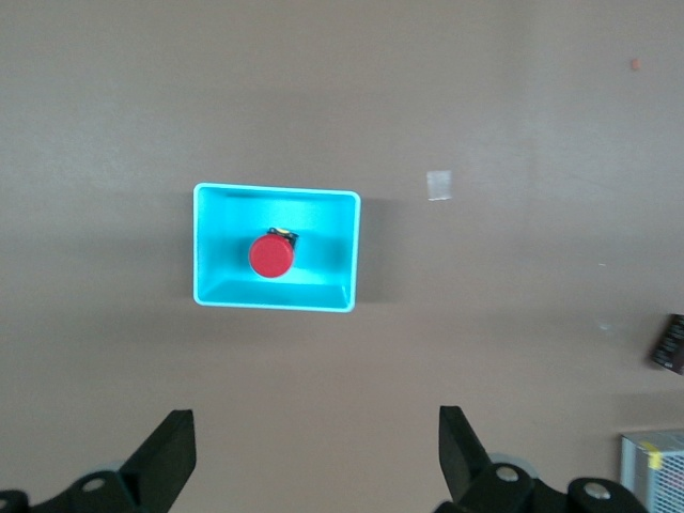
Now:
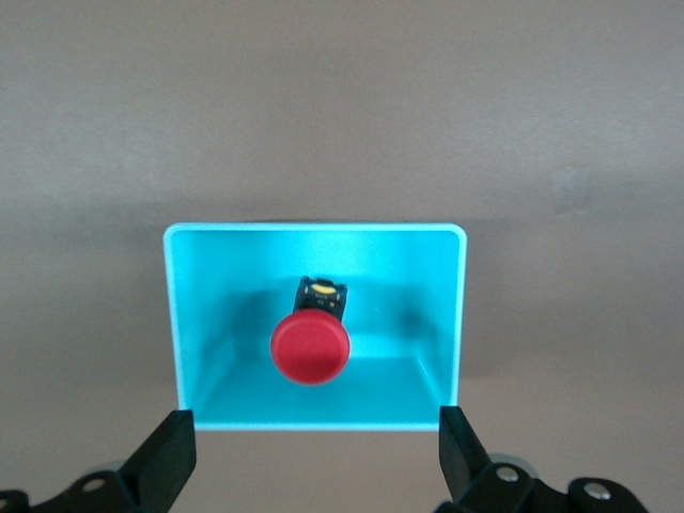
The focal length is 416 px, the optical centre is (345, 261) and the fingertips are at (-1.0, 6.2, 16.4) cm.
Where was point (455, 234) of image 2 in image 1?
[353, 197]
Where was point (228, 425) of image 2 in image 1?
[221, 304]
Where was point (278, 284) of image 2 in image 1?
[255, 233]
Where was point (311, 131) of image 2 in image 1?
[282, 140]
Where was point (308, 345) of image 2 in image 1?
[269, 253]
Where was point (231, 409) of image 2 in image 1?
[223, 296]
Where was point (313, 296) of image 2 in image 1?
[275, 233]
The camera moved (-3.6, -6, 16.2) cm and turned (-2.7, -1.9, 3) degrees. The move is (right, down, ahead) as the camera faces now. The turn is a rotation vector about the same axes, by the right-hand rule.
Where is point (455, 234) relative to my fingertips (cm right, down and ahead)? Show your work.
Match in image 1: (353, 197)
Lens distortion: small
Corrected for the turn = (353, 197) rotated by (2.7, 1.9, -3) degrees = (363, 176)
Shift in x = 363 - 455 = -92 px
Pixels from centre = 363 - 345 = 18 px
Depth = (focal length * move right - pixels from centre * move ahead) / shift = (416 * (-3.6) - 18 * 16.2) / (-92) = (-1497.6 - 291.6) / (-92) = -1789.2 / (-92) = 19.4 cm
Right of the camera = (x - centre x) * depth / focal length = (455 - 345) * 19.4 / 416 = 5.1 cm
Down from the camera = (y - centre y) * depth / focal length = (234 - 261) * 19.4 / 416 = -1.3 cm
Offset = (right, down, depth) - fingertips = (5.1, -1.3, 19.4) - (-1.0, 6.2, 16.4) = (6.1, -7.5, 3.0) cm
Is that point where the fingertips would close? no
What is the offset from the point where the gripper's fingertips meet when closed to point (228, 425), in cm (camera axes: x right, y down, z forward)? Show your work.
Match in image 1: (221, 304)
Lens distortion: small
Corrected for the turn = (221, 304) rotated by (2.7, 1.9, -3) degrees = (238, 290)
Shift in y = 290 - 425 = -135 px
Pixels from centre = 290 - 261 = 29 px
Depth = (focal length * move down - pixels from centre * move ahead) / shift = (416 * (-6) - 29 * 16.2) / (-135) = (-2496 - 469.8) / (-135) = -2965.8 / (-135) = 22.0 cm
Right of the camera ≈ -6.3 cm
Down from the camera ≈ 8.8 cm
Offset = (right, down, depth) - fingertips = (-6.3, 8.8, 22.0) - (-1.0, 6.2, 16.4) = (-5.3, 2.6, 5.6) cm
Is that point where the fingertips would close? no
